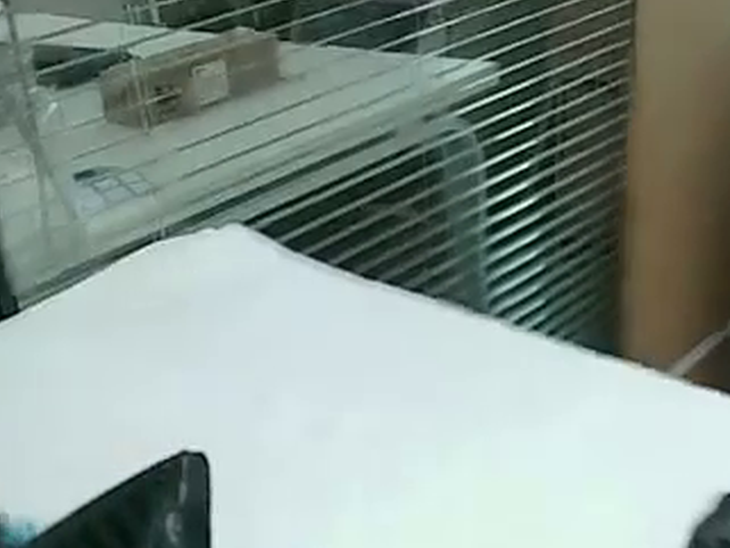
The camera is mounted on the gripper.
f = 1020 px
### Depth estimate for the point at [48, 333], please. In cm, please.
Roughly 67.9 centimeters.

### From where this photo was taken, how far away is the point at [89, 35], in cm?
The depth is 75.1 centimeters.

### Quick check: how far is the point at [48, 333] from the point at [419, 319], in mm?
Somewhere around 251 millimeters.

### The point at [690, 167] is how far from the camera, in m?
It's roughly 1.333 meters from the lens.

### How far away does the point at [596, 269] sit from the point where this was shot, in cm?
128.0 centimeters, roughly.

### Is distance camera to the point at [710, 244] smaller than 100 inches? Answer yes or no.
Yes

